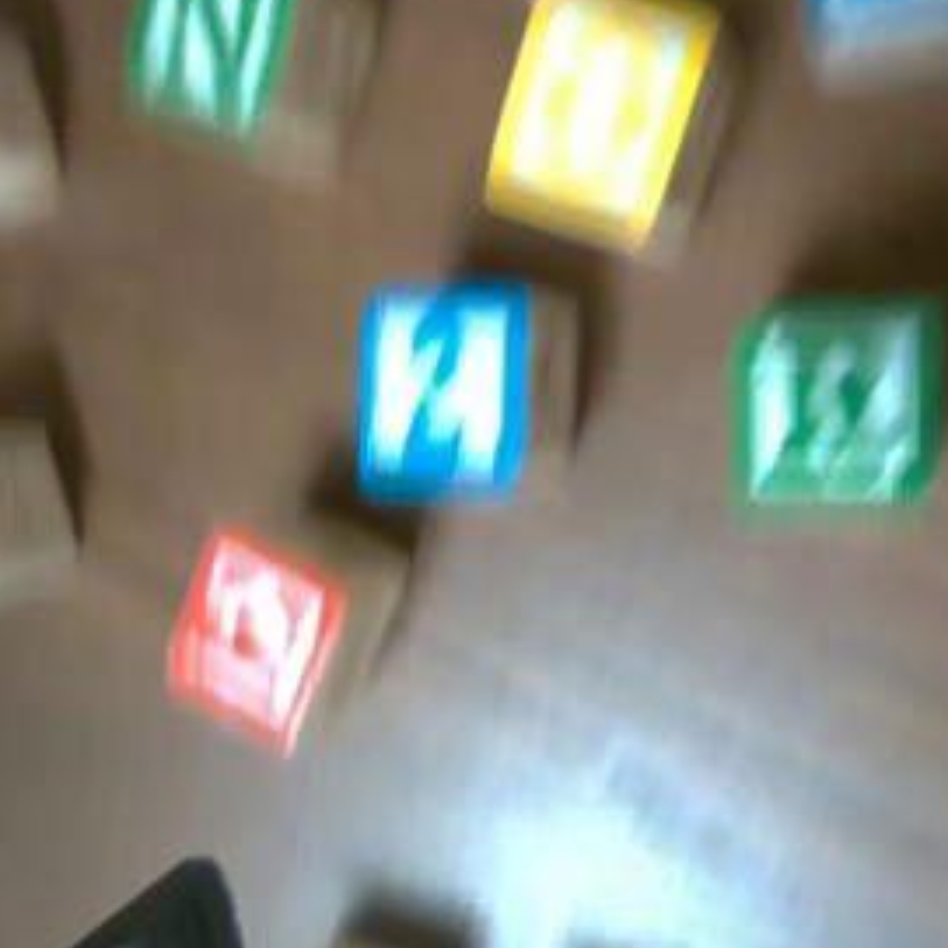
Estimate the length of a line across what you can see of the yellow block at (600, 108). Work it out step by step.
True size ≈ 2.9 cm
Edges: (511, 82), (683, 132)
Size in the image = sqrt((683 - 511)^2 + (132 - 82)^2) = 179 px
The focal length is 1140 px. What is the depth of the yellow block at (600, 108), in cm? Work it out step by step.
Depth = focal length * true size / size in the image = 1140 * 2.9 / 179 = 18.5 cm
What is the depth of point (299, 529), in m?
0.22
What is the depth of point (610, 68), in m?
0.18
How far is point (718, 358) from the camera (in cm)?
20.8
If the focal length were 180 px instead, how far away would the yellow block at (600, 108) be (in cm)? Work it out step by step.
Depth = focal length * true size / size in the image = 180 * 2.9 / 179 = 2.9 cm
